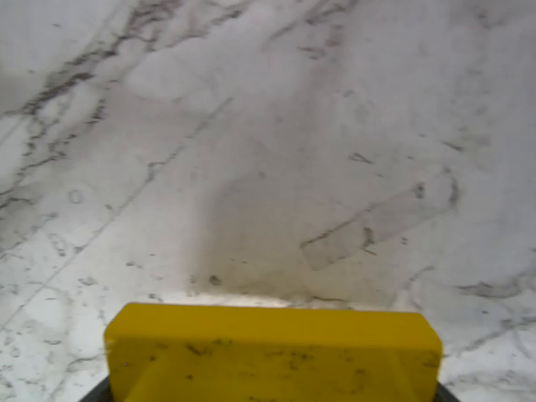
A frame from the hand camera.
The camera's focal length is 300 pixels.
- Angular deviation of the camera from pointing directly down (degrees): 11 degrees
